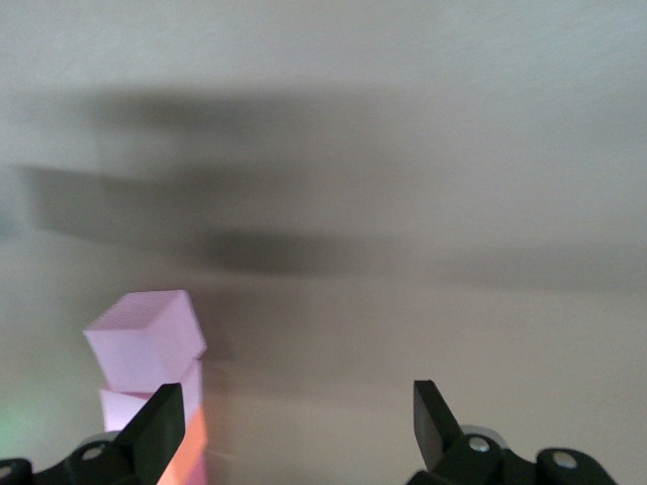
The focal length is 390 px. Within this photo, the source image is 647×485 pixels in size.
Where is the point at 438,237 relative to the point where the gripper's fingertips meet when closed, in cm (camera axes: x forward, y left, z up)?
(12.0, -9.2, 6.4)

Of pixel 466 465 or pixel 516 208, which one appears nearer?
pixel 466 465

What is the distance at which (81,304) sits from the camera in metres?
0.379

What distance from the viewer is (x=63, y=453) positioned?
49.9cm

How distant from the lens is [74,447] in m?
0.490

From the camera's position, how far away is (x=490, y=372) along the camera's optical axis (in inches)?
12.79

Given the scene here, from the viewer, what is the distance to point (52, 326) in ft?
1.315

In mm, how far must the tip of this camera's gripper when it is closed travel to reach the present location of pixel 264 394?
244

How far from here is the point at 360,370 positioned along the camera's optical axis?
1.148 ft

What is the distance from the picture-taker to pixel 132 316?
11.98 inches

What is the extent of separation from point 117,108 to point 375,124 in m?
0.190

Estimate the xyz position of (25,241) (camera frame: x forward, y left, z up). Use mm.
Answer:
(357, 277, 2)

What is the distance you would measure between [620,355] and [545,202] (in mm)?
141

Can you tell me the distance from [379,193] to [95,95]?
22.1 cm

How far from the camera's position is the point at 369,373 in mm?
350

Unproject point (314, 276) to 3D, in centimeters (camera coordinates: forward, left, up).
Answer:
(31.6, 0.9, -2.6)

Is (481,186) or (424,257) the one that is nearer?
(481,186)

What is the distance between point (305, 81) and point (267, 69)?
0.089 feet

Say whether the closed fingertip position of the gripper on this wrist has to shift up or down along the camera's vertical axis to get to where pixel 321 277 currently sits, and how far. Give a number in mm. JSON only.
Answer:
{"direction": "up", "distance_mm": 33}

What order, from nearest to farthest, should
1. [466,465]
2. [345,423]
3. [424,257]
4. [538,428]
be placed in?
[466,465]
[424,257]
[538,428]
[345,423]

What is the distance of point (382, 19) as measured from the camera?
9.20 inches

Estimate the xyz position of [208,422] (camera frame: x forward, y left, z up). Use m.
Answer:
(0.419, 0.126, -0.193)

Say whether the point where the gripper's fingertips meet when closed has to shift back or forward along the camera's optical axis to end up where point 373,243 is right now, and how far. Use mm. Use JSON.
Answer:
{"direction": "forward", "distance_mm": 131}

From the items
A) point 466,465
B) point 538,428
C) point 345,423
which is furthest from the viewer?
point 345,423

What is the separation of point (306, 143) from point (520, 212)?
15.4 centimetres

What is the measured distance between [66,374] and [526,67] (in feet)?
1.702

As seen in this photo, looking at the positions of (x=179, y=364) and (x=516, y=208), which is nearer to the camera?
(x=516, y=208)
